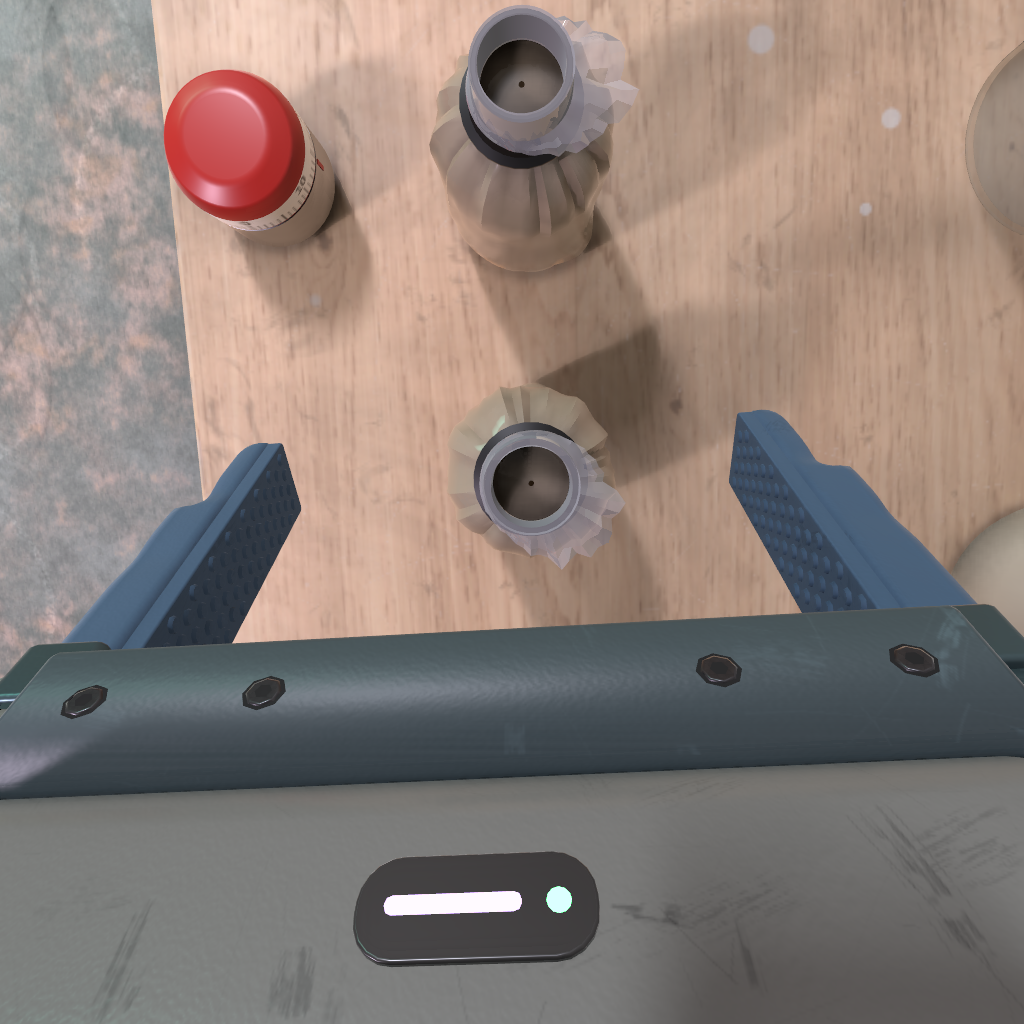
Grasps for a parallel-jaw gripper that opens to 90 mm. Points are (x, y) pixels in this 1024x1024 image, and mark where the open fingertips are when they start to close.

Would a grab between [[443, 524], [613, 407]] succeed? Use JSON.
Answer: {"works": true}

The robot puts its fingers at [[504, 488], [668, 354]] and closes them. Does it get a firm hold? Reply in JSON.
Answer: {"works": false, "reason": "blocked"}

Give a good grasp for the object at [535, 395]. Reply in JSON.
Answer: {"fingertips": [[425, 490], [636, 454]]}

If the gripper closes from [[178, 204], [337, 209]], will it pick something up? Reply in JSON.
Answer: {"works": true}

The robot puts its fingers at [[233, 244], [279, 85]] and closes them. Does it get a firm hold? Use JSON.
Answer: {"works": true}

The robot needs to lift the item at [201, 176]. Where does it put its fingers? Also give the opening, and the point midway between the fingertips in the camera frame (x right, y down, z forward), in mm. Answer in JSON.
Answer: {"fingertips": [[202, 235], [313, 94]], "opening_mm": 84, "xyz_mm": [-121, -164, 306]}

